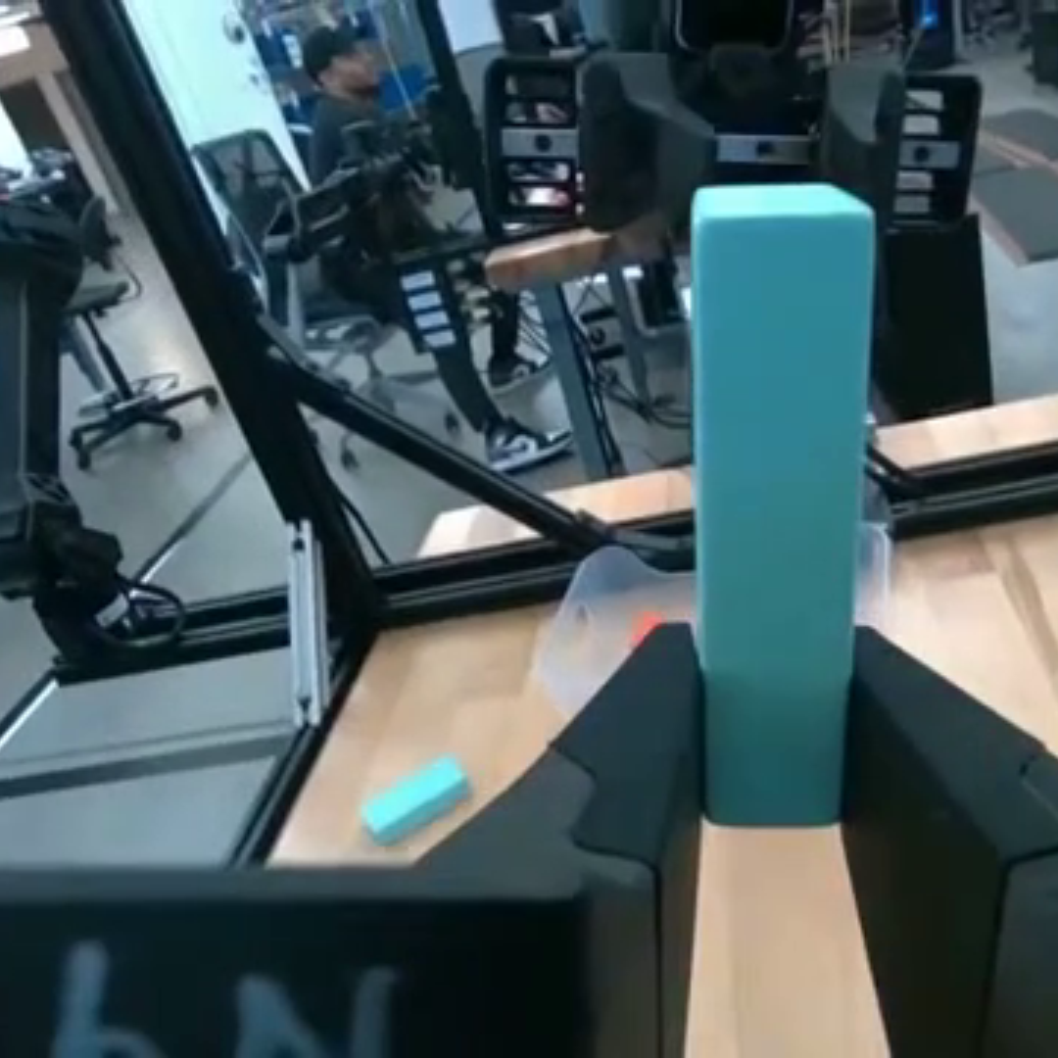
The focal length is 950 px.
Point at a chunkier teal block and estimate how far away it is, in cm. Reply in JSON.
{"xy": [409, 806], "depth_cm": 55.6}
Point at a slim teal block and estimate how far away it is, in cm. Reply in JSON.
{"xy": [780, 236], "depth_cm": 8.0}
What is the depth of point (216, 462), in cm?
371.1
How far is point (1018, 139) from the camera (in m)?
5.208
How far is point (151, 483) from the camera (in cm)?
367.3
